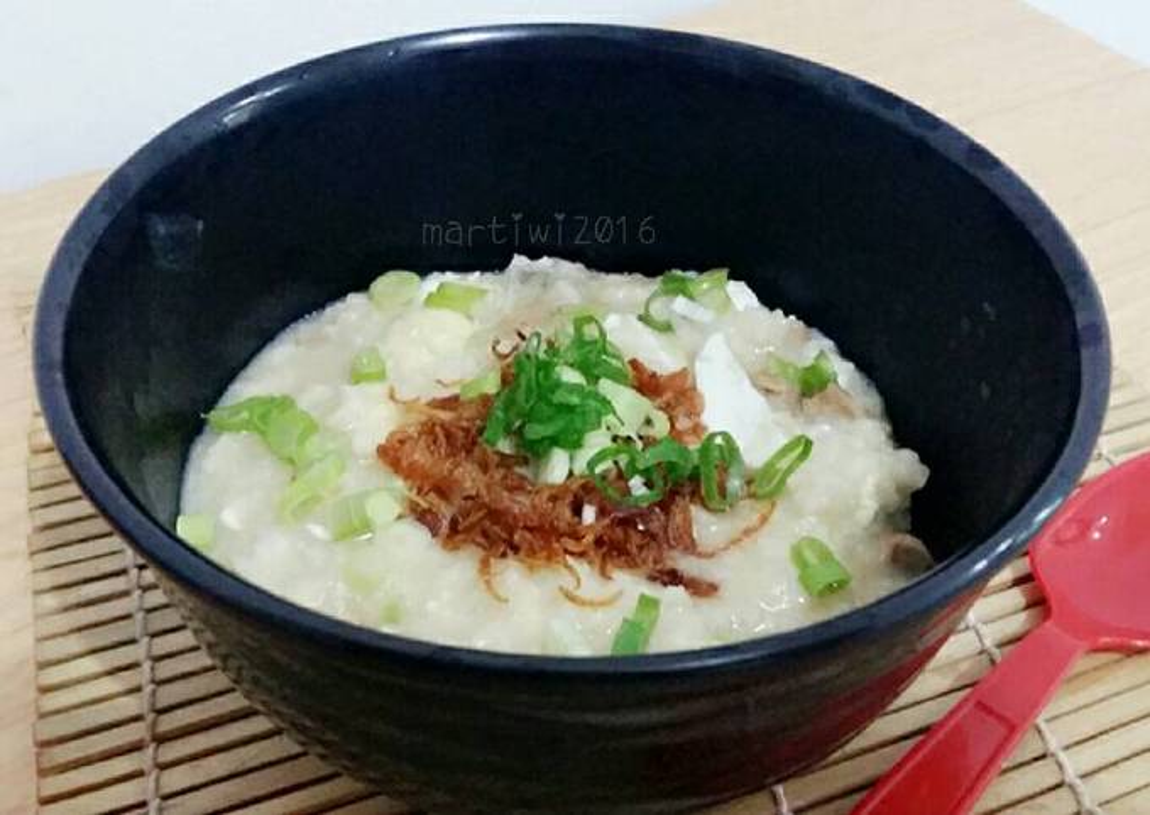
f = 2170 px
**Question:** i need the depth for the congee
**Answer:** 325 millimeters

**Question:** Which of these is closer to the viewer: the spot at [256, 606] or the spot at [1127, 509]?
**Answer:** the spot at [256, 606]

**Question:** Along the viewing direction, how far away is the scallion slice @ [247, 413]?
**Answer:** 346 millimeters

